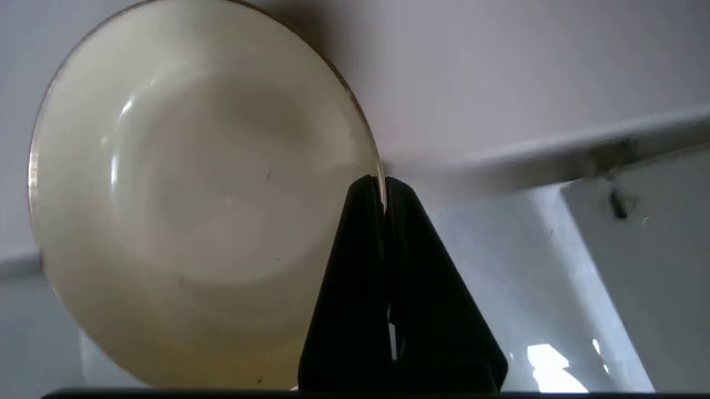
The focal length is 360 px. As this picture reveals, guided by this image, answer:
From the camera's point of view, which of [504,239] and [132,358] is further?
[504,239]

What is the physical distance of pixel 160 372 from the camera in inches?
5.94

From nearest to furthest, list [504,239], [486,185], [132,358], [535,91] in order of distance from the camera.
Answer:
[132,358] < [535,91] < [486,185] < [504,239]

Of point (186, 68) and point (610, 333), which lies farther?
point (610, 333)

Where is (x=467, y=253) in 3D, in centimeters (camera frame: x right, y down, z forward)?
(16.4, 8.0, 52.6)

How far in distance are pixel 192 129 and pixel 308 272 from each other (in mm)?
87

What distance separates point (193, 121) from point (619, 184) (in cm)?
30.9

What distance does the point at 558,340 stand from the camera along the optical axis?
0.497 meters

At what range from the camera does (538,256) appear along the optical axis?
50.4 centimetres

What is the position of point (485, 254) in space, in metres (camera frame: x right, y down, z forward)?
(0.188, 0.081, 0.520)

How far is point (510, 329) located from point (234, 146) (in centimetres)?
48.6

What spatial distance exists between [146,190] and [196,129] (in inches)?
1.48

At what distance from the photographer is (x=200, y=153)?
0.569ft

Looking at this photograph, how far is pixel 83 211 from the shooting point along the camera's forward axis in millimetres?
161

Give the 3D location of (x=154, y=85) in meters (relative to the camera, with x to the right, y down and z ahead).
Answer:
(-0.090, -0.051, 0.165)

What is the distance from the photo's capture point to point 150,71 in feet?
0.525

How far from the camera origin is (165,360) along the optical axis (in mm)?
157

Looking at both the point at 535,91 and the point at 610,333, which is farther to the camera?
the point at 610,333

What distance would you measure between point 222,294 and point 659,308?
336mm

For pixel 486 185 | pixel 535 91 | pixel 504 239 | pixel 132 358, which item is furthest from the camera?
pixel 504 239

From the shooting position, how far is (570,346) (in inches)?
19.42

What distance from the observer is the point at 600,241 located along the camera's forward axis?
0.355 m

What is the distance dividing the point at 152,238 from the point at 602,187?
0.344m
